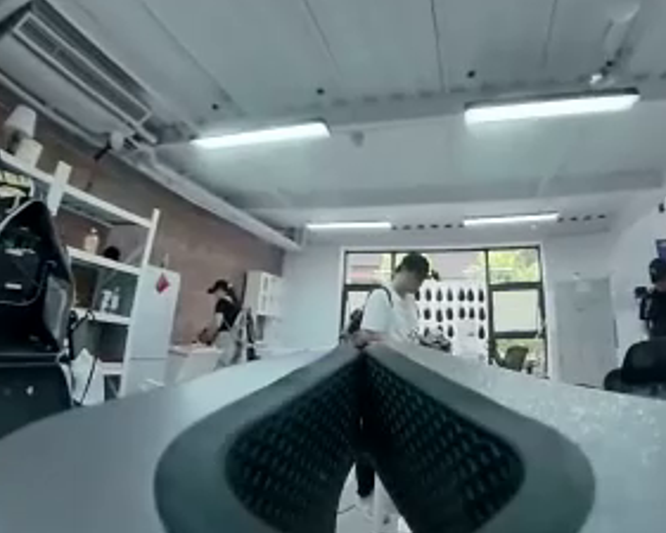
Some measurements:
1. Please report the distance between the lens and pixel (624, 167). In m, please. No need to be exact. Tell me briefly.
The scene depth at pixel (624, 167) is 3.4 meters.
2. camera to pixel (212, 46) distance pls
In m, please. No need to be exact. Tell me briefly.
The scene depth at pixel (212, 46) is 2.2 meters.
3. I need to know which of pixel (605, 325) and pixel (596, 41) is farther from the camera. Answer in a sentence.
Of pixel (605, 325) and pixel (596, 41), the camera is farther from pixel (605, 325).
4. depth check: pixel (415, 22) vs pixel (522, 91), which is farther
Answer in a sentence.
Between pixel (415, 22) and pixel (522, 91), the more distant from the lens is pixel (522, 91).
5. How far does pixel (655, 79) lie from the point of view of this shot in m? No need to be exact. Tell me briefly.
From the lens, pixel (655, 79) is about 1.9 meters away.
